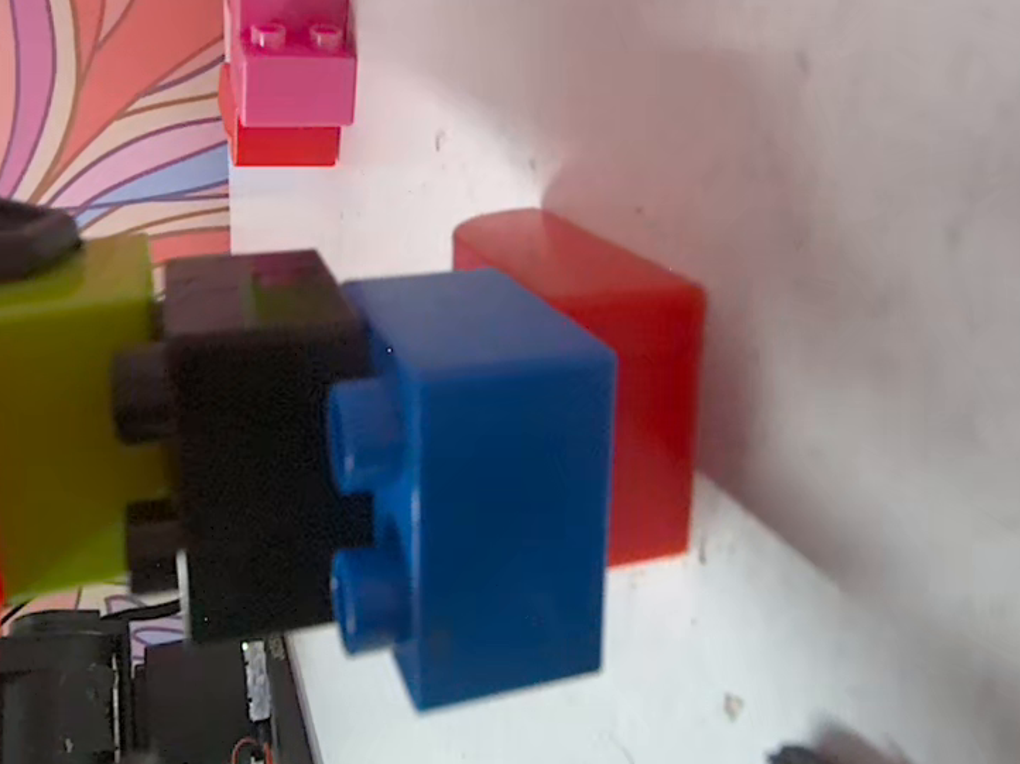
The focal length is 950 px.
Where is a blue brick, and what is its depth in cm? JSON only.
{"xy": [479, 415], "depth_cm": 8.6}
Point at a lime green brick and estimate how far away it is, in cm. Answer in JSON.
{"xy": [45, 326], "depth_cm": 10.1}
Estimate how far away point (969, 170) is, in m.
0.072
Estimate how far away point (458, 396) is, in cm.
8.5
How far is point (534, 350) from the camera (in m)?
0.090
